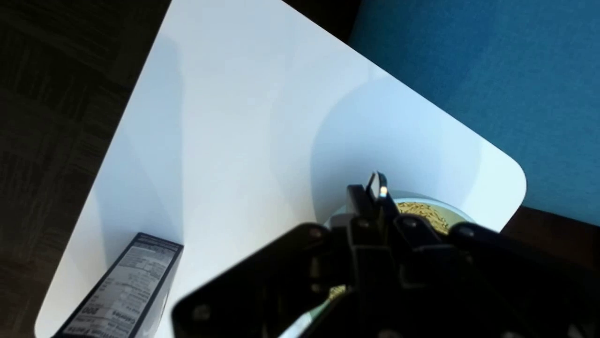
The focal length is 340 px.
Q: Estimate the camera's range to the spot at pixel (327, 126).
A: about 30.3 cm
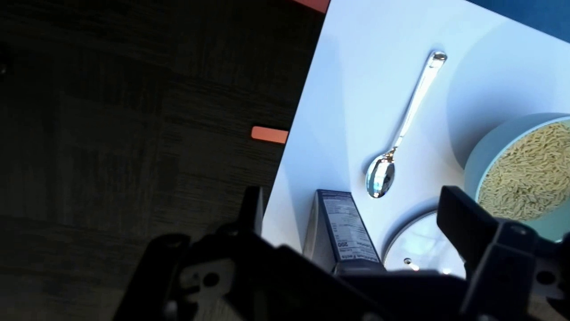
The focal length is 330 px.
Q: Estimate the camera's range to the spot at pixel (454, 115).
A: about 36.9 cm
